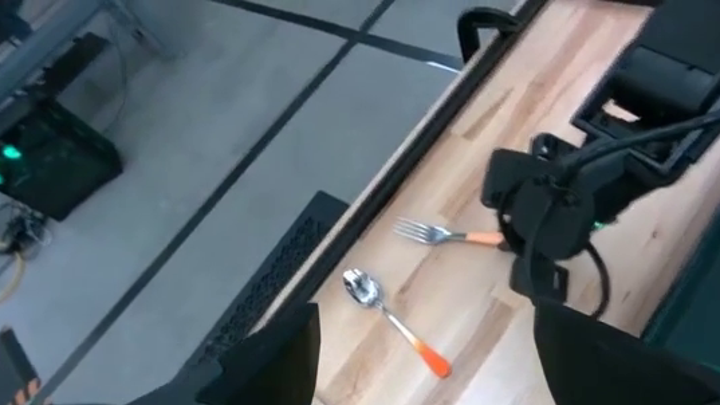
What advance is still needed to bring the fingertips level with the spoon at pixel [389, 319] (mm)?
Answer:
363
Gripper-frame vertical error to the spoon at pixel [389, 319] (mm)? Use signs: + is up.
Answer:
-206
